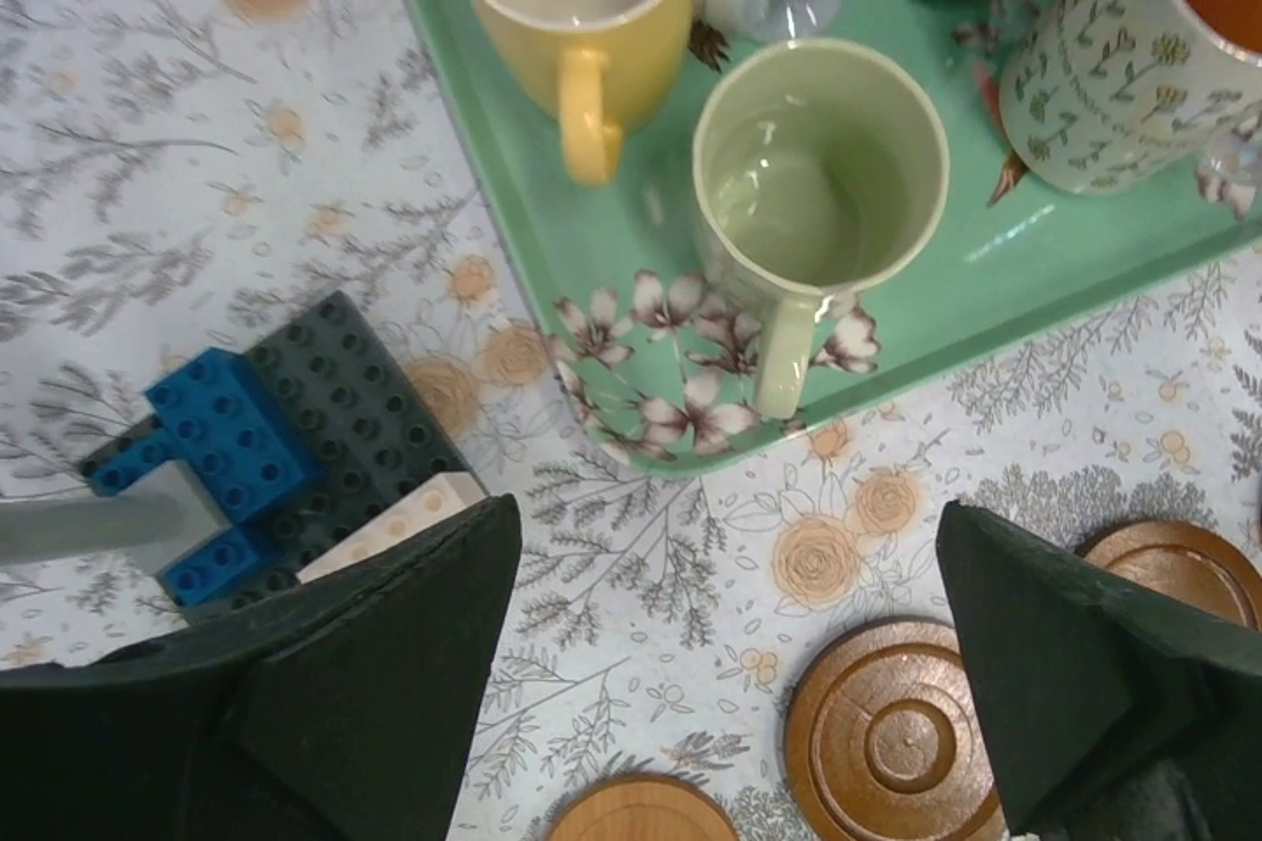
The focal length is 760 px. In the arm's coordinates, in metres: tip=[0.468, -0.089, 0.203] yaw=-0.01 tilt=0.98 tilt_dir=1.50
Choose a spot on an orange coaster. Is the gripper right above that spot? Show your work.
Orange coaster: at (882, 745)
Spot straight below the gripper: (700, 515)
Offset right in the image ≈ 0.080 m
Offset up in the image ≈ -0.100 m
Image right, in the arm's axes = (cos(yaw), sin(yaw)) = (cos(-0.01), sin(-0.01)) = (1.000, -0.010)
Image up, in the arm's axes = (-sin(yaw), cos(yaw)) = (0.010, 1.000)
Move = offset right × image right + offset up × image up = 0.080 × (1.000, -0.010) + (-0.100) × (0.010, 1.000) = (0.079, -0.101) m
Goal = tip + move = (0.468, -0.089) + (0.079, -0.101) = (0.547, -0.190) m
Distance to move = √(0.079² + (-0.101)²) = 0.128 m
Lined up (within 0.02 m)? 0.128 ≥ 0.02, so no
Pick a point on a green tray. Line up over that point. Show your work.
Green tray: at (1033, 258)
Spot straight below the gripper: (700, 515)
Offset right in the image ≈ 0.153 m
Offset up in the image ≈ 0.118 m
Image right, in the arm's axes = (cos(yaw), sin(yaw)) = (cos(-0.01), sin(-0.01)) = (1.000, -0.010)
Image up, in the arm's axes = (-sin(yaw), cos(yaw)) = (0.010, 1.000)
Move = offset right × image right + offset up × image up = 0.153 × (1.000, -0.010) + 0.118 × (0.010, 1.000) = (0.154, 0.116) m
Goal = tip + move = (0.468, -0.089) + (0.154, 0.116) = (0.622, 0.027) m
Distance to move = √(0.154² + 0.116²) = 0.193 m
Lined up already (within 0.02 m)? 0.193 ≥ 0.02, so no
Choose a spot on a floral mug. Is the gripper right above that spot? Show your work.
Floral mug: at (1136, 79)
Spot straight below the gripper: (700, 515)
Offset right in the image ≈ 0.150 m
Offset up in the image ≈ 0.153 m
Image right, in the arm's axes = (cos(yaw), sin(yaw)) = (cos(-0.01), sin(-0.01)) = (1.000, -0.010)
Image up, in the arm's axes = (-sin(yaw), cos(yaw)) = (0.010, 1.000)
Move = offset right × image right + offset up × image up = 0.150 × (1.000, -0.010) + 0.153 × (0.010, 1.000) = (0.152, 0.151) m
Goal = tip + move = (0.468, -0.089) + (0.152, 0.151) = (0.620, 0.062) m
Distance to move = √(0.152² + 0.151²) = 0.214 m
Lined up (within 0.02 m)? 0.214 ≥ 0.02, so no
